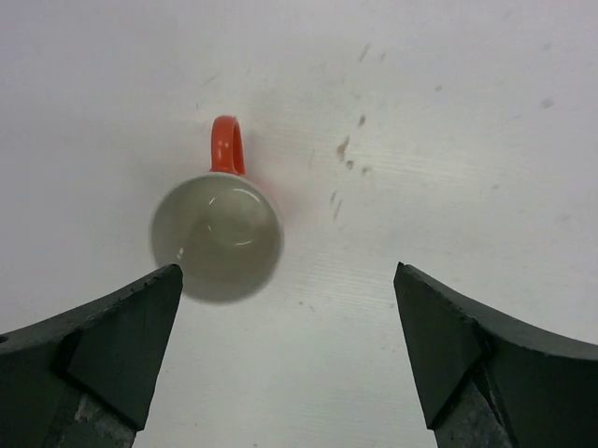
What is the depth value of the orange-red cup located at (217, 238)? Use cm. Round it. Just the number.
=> 31
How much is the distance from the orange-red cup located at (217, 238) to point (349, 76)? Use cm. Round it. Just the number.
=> 18
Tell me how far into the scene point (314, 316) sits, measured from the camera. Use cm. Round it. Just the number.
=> 34
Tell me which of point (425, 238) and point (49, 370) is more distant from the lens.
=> point (425, 238)
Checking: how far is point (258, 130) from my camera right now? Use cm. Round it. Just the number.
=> 31
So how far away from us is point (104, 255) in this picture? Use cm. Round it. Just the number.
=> 32
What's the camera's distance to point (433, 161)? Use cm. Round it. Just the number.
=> 32
